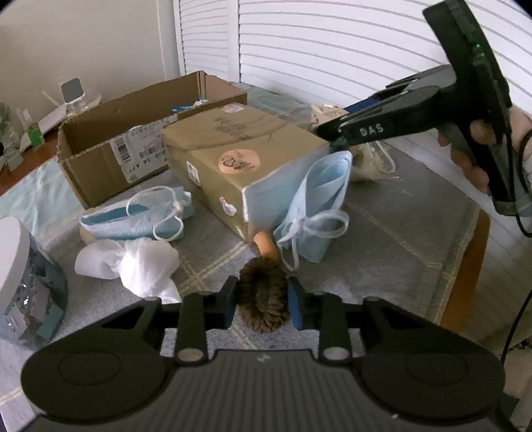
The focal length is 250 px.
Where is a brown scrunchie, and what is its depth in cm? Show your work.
Position in the image: (263, 294)
Edges: (260, 256), (264, 333)
Size in pixels = sqrt((264 - 260)^2 + (333 - 256)^2) = 77 px
Real size: about 4.7 cm
Distance from the camera = focal length * real size / size in pixels = 250 * 4.7 / 77 = 15.3 cm
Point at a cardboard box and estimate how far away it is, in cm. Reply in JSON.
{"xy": [87, 176], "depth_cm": 19.9}
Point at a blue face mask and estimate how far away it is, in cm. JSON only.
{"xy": [307, 228], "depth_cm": 15.9}
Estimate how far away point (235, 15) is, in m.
0.395
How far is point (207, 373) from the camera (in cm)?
5.2
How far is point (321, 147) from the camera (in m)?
0.189
